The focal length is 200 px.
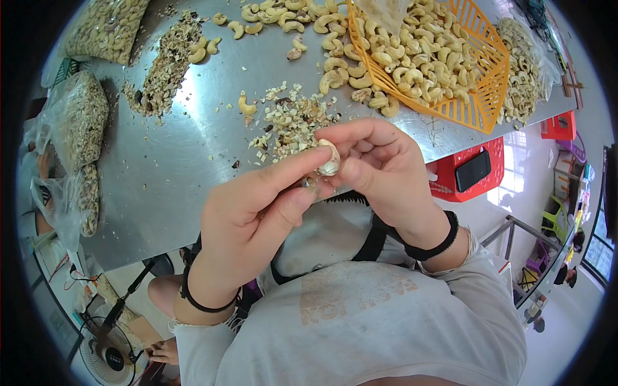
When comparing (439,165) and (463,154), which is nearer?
(463,154)

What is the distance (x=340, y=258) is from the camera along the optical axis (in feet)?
0.848

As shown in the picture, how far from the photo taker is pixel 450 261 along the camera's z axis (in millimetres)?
212

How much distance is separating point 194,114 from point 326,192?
0.633ft

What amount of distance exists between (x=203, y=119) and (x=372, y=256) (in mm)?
286

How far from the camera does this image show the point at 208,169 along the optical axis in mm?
214

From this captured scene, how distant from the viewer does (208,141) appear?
0.674 ft

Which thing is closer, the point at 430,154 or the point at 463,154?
the point at 430,154

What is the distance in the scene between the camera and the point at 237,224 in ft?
0.347

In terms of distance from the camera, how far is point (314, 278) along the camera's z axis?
0.218 m

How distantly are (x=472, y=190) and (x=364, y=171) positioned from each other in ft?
1.950

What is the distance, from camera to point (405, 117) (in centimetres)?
21.1

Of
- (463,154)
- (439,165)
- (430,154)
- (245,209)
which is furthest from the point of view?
(439,165)

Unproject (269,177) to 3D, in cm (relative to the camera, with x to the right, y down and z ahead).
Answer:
(-2.7, -0.9, 10.7)

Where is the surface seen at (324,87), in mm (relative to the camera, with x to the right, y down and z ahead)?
(6, -113, 189)

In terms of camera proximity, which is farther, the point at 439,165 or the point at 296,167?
the point at 439,165

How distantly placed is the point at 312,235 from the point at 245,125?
179 millimetres

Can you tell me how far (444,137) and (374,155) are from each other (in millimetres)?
152

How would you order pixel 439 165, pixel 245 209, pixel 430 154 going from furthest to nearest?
pixel 439 165 > pixel 430 154 > pixel 245 209

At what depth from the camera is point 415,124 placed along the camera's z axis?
214 millimetres

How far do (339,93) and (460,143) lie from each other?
185 mm

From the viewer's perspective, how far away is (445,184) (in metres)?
0.513

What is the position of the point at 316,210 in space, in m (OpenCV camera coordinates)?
(-0.002, 0.029, 0.339)
